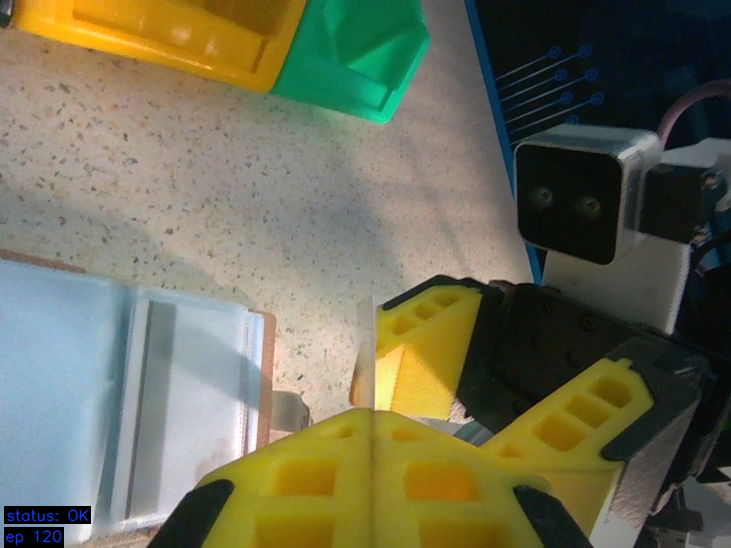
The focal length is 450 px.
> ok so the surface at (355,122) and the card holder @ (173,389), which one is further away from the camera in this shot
The surface at (355,122)
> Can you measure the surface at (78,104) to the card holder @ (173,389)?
0.133 m
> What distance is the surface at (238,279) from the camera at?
0.244 m
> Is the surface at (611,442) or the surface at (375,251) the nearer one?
The surface at (611,442)
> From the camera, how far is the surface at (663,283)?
0.149 m
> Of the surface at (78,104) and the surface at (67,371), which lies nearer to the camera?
The surface at (67,371)
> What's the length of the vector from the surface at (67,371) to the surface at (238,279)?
0.096 m
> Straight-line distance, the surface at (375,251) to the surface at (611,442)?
0.256 m
